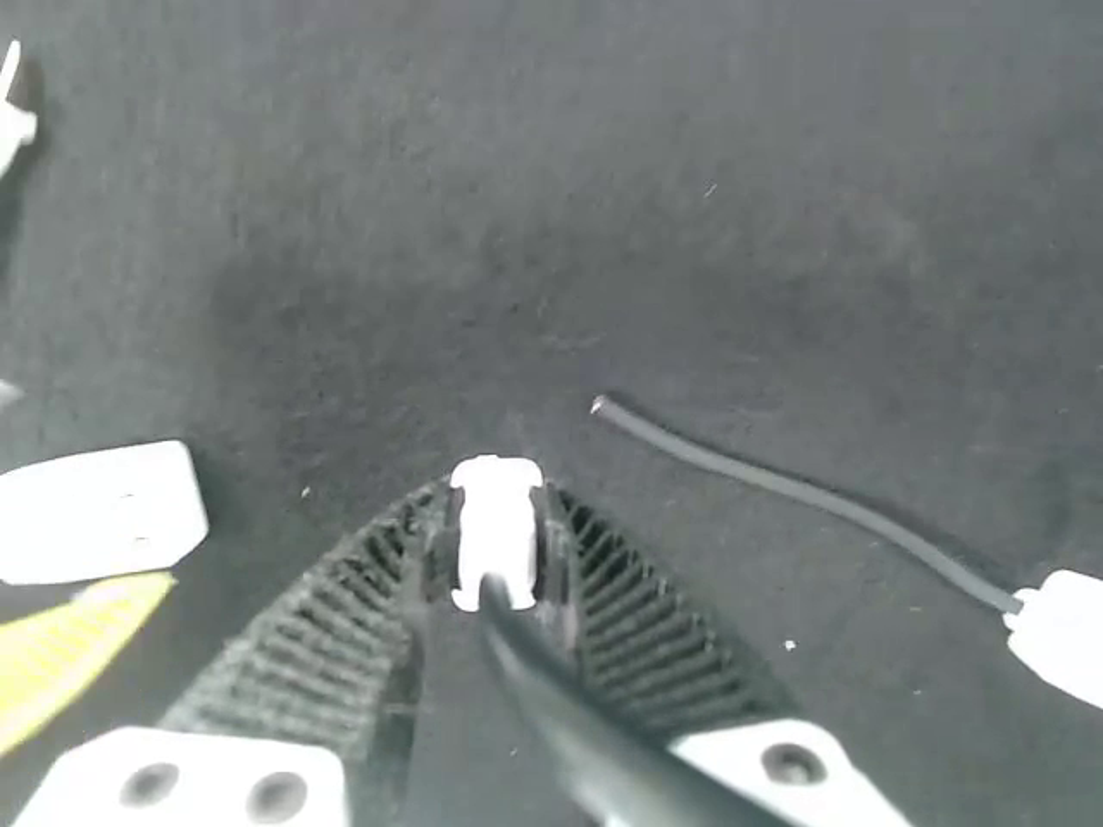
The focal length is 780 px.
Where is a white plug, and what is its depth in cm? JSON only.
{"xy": [1055, 638], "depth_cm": 22.3}
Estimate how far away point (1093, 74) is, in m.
0.196
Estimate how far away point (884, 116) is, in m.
0.198
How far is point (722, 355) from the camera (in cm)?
21.1
